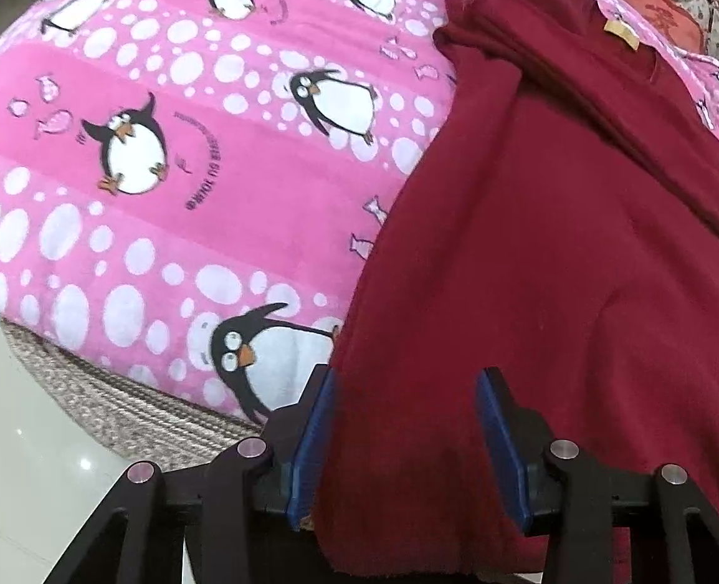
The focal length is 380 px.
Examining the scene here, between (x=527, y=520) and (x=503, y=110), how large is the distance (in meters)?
0.228

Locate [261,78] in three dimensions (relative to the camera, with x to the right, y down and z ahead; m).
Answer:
(-0.057, -0.116, 0.183)

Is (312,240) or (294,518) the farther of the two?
(312,240)

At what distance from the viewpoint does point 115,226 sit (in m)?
0.135

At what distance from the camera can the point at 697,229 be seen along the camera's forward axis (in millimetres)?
250

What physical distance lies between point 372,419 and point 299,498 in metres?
0.077

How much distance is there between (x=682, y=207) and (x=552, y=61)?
0.183 metres

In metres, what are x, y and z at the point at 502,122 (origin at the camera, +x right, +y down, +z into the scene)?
(0.087, -0.106, 0.211)

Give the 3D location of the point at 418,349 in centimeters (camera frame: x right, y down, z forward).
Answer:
(2.5, 2.4, 15.9)

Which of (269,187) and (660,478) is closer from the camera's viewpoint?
(660,478)

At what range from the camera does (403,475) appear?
0.141 meters

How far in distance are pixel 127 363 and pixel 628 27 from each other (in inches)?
22.45

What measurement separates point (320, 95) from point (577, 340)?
7.53 inches

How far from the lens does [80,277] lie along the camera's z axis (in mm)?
124

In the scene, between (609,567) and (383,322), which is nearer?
(609,567)

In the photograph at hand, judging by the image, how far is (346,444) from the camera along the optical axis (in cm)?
13.9

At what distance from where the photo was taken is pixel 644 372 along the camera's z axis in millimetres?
169

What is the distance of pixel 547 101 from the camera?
0.771 feet

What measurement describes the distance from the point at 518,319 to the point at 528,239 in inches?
1.84

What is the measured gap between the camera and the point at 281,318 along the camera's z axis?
0.152 metres

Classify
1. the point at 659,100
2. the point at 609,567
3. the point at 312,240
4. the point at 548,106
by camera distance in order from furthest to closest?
the point at 659,100 > the point at 548,106 > the point at 312,240 > the point at 609,567

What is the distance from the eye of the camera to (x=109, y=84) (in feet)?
0.481

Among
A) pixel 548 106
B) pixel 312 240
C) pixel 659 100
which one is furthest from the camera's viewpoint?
pixel 659 100
